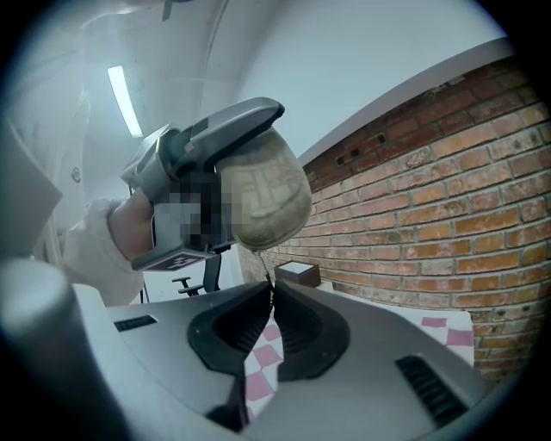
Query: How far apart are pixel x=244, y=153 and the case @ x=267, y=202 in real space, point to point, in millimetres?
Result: It's about 53 mm.
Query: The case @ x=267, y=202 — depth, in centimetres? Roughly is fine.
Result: The camera is 11 cm from the case @ x=267, y=202.
